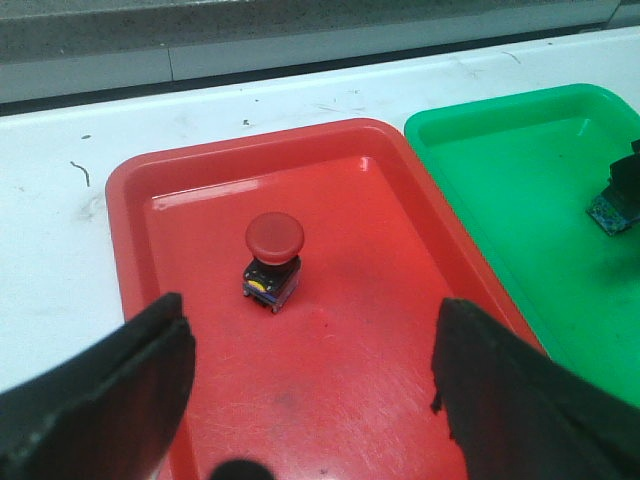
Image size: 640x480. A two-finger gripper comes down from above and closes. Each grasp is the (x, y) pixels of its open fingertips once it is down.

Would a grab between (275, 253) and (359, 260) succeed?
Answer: No

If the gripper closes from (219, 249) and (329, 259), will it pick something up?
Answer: Yes

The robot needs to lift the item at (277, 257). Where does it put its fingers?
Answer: [[230, 258], [316, 261]]

